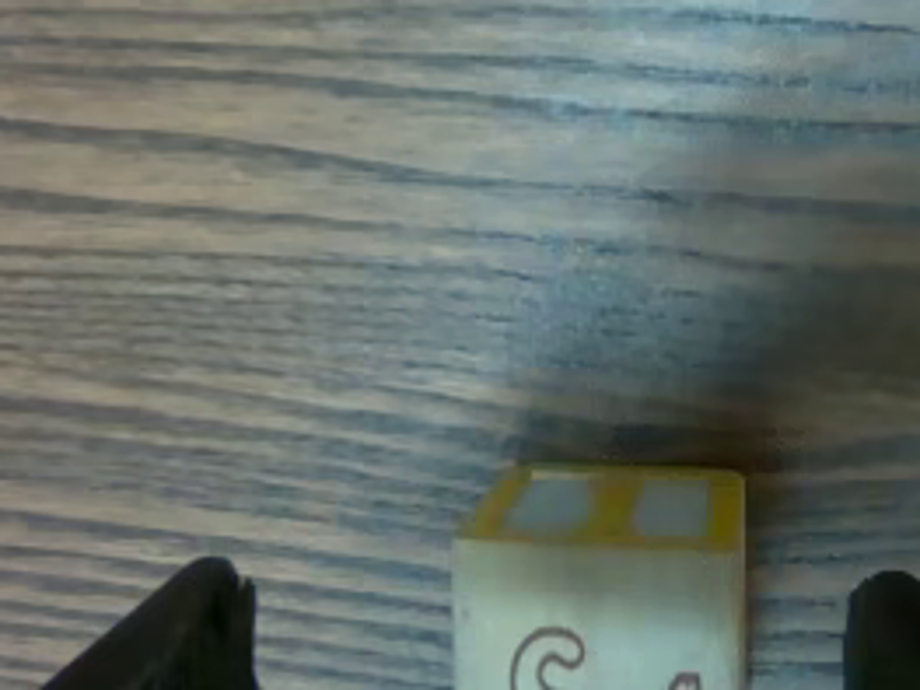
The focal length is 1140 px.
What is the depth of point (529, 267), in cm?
14.6
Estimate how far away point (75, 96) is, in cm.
15.6
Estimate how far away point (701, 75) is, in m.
0.14
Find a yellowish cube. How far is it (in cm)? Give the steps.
Position in the image: (599, 548)
Endpoints: (456, 653), (743, 653)
Apparent span = 743 - 456 = 287 px
Real span ~ 2.9 cm
Distance = focal length * real span / apparent span = 1140 * 2.9 / 287 = 11.5 cm
